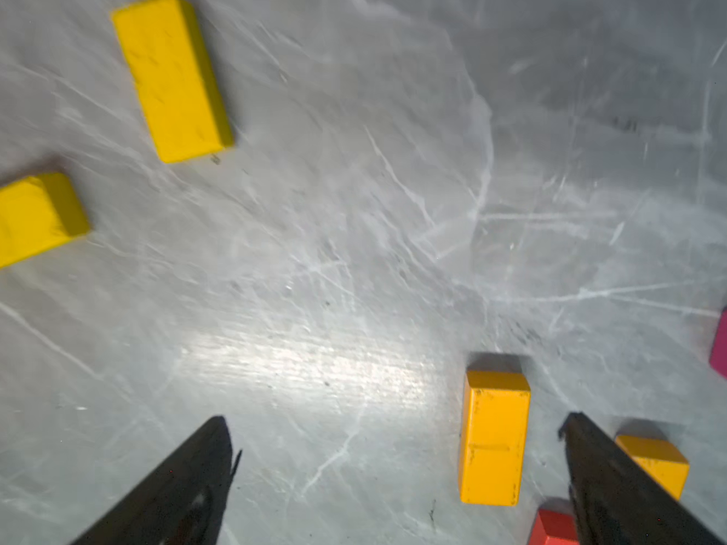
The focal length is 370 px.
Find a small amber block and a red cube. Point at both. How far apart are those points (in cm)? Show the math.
Small amber block: at (156, 25), depth: about 15.2 cm
Red cube: at (554, 537), depth: about 19.1 cm
Gap in the image plane: about 29.1 cm
Depth gap = 19.1 - 15.2 = 3.9 cm
Straight-line distance = sqrt(gap in the image plane^2 + depth gap^2) = sqrt(29.1^2 + 3.9^2) = 29.4 cm
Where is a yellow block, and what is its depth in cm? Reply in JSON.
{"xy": [28, 217], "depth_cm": 16.7}
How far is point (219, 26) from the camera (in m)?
0.164
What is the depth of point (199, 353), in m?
0.192
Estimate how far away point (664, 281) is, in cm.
17.8
